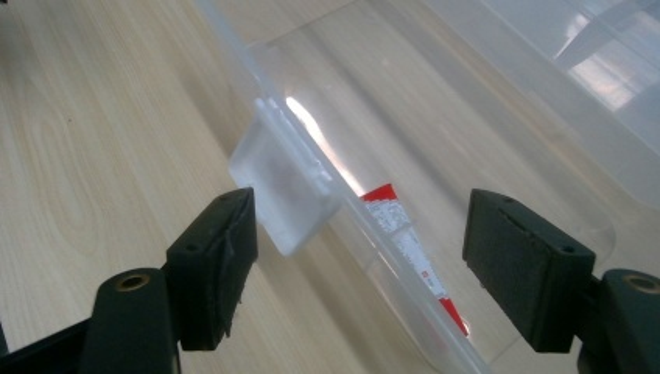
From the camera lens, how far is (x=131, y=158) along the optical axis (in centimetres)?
26.4

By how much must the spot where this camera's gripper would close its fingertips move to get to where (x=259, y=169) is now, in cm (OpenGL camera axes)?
(-5.0, 1.7, -8.5)

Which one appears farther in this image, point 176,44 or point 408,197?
point 176,44

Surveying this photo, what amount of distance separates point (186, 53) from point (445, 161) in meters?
0.244

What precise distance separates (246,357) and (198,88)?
0.215m

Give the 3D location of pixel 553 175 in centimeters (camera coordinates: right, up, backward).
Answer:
(17.5, 0.9, -26.3)

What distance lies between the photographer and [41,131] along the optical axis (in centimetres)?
27.2

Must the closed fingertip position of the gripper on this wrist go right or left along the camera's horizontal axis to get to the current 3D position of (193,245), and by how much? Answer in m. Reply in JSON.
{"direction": "left", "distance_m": 0.036}

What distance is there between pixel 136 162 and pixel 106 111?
5.8 centimetres

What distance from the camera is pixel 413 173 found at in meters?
0.261

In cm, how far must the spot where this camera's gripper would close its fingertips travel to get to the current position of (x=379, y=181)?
14.9

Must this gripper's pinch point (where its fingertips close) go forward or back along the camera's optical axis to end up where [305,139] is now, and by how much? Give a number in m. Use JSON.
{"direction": "forward", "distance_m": 0.046}

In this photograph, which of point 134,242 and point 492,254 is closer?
point 492,254

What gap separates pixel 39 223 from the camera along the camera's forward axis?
244 millimetres

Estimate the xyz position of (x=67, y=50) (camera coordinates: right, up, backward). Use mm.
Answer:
(-235, 122, -302)

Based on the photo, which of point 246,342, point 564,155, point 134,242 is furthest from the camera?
point 564,155

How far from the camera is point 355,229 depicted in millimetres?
245

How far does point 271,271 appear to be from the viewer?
23.3cm

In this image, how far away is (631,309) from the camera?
0.185 feet

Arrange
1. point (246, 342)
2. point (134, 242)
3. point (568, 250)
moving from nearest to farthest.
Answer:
point (568, 250) < point (246, 342) < point (134, 242)

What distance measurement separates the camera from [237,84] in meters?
0.291

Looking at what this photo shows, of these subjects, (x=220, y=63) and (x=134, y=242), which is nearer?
(x=134, y=242)

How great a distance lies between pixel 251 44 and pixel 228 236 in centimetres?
27.4

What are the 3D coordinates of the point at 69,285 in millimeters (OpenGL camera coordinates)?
(-177, -68, -228)

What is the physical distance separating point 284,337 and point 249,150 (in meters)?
0.122

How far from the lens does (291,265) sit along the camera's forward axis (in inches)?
9.26

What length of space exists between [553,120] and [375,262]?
0.194m
